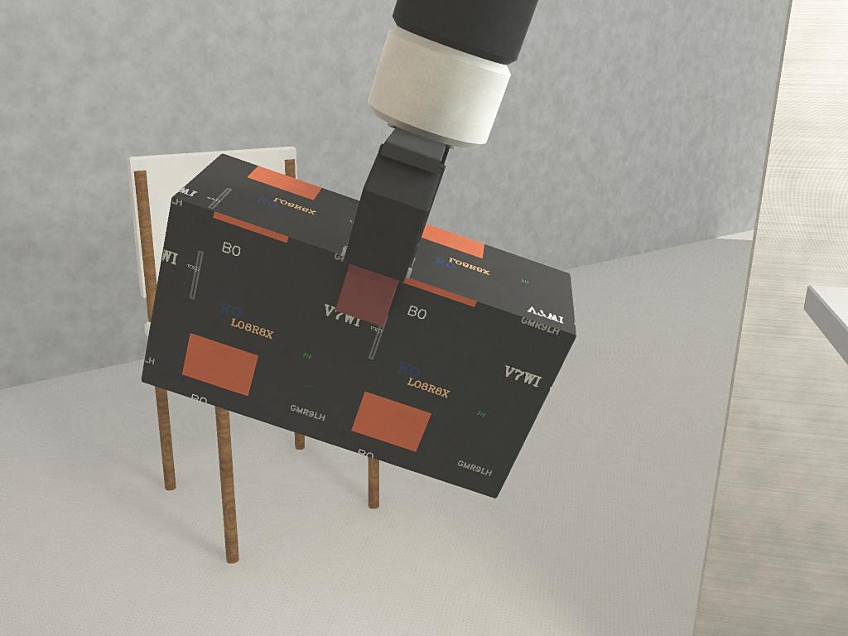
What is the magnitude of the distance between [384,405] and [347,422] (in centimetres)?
2.2

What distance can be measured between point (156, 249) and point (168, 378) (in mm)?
1589

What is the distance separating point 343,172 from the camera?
321.4 cm

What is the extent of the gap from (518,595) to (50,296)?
1.860 meters

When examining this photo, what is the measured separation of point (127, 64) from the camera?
2.608m

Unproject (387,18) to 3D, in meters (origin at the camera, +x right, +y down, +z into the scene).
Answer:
(-0.146, -1.182, 3.148)

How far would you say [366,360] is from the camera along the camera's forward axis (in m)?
0.369

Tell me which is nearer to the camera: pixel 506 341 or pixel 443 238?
pixel 506 341

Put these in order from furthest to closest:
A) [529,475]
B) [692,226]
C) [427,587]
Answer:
[692,226] > [529,475] > [427,587]

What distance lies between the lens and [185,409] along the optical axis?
251.8 cm

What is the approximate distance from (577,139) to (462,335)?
3816 millimetres

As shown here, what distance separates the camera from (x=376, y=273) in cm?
32.8

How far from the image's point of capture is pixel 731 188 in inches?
194.35

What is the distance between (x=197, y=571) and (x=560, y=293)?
1.581m

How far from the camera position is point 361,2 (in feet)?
10.045

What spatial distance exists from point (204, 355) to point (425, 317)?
10.9cm

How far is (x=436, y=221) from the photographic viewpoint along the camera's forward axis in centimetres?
357.4

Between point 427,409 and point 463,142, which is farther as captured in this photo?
point 427,409

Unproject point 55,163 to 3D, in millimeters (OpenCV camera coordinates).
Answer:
(-1182, -495, 2555)

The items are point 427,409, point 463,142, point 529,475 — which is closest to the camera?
point 463,142

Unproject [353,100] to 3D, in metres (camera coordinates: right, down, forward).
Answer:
(-0.280, -0.860, 3.153)

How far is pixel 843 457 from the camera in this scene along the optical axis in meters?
1.168
